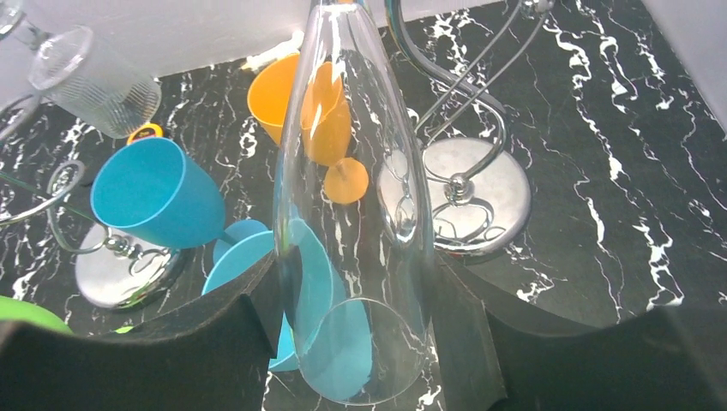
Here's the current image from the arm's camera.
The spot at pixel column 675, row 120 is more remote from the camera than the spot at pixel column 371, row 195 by 29.5 cm.
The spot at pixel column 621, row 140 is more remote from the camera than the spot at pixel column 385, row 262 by 28.9 cm.
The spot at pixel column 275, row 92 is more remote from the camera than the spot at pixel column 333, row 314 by 20.9 cm.
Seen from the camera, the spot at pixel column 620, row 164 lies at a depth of 38.5 cm.
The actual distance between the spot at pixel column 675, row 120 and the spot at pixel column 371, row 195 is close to 45.3 cm.
